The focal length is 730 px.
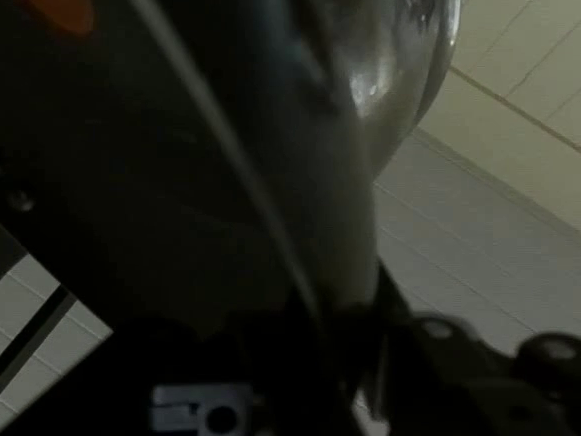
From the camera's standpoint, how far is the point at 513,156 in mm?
1534

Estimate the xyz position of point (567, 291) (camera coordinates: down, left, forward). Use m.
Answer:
(0.143, -0.532, 1.514)

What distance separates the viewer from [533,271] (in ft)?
4.962

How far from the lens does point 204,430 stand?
0.407ft

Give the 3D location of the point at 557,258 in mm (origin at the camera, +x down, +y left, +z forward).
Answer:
(80, -523, 1542)

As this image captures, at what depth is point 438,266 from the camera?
1452 millimetres

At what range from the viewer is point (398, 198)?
4.905 feet

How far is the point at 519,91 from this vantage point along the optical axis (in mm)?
1430

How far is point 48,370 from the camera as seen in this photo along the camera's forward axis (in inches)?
42.45

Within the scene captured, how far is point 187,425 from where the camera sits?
123 millimetres

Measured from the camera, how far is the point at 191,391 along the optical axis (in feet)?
0.405
